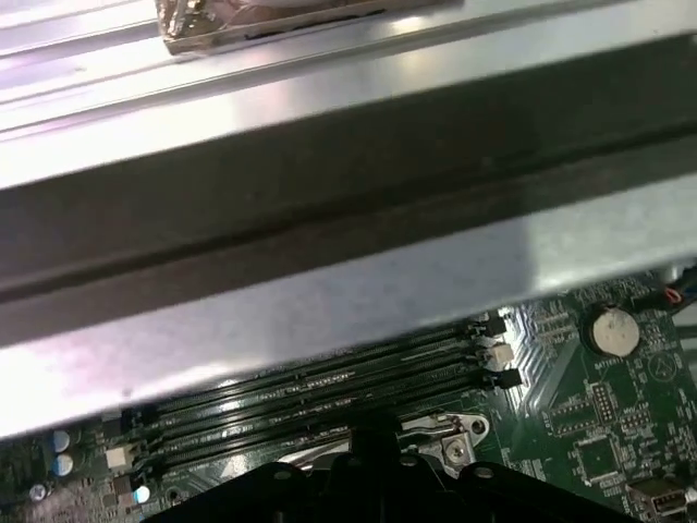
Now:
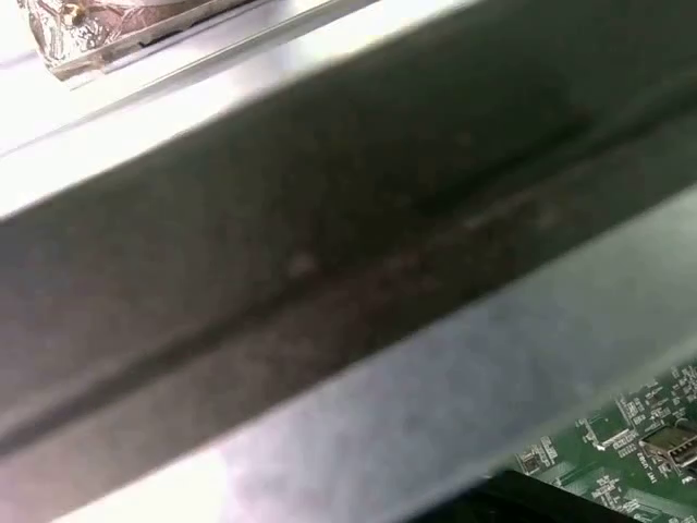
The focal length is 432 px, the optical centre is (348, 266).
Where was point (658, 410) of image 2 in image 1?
[649, 460]
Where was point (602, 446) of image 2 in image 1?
[590, 482]
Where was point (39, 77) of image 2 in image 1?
[154, 48]
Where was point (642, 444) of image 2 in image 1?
[627, 488]
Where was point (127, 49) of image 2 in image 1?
[234, 38]
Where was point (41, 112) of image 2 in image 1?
[149, 78]
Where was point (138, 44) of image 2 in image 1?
[244, 36]
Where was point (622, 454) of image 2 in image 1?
[607, 494]
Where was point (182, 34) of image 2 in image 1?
[283, 34]
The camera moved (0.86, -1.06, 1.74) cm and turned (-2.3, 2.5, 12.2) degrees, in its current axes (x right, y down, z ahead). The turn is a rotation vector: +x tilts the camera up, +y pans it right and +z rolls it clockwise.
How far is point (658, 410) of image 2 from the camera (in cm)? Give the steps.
Match in image 1: (649, 460)
Lens distortion: small
Without the rotation = (649, 460) rotated by (2.3, -2.5, -12.2) degrees = (649, 372)
Shift in y = 372 - 410 = -38 px
Pixels from centre = 372 - 266 = 106 px
Depth = (focal length * move down - pixels from centre * move ahead) / shift = (432 * (-1.06) - 106 * 1.74) / (-38) = (-457.92 - 184.44) / (-38) = -642.36 / (-38) = 16.9 cm
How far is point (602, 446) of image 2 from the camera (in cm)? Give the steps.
Match in image 1: (590, 482)
Lens distortion: small
Without the rotation = (590, 482) rotated by (2.3, -2.5, -12.2) degrees = (599, 405)
Shift in y = 405 - 446 = -41 px
Pixels from centre = 405 - 266 = 139 px
Depth = (focal length * move down - pixels from centre * move ahead) / shift = (432 * (-1.06) - 139 * 1.74) / (-41) = (-457.92 - 241.86) / (-41) = -699.78 / (-41) = 17.1 cm
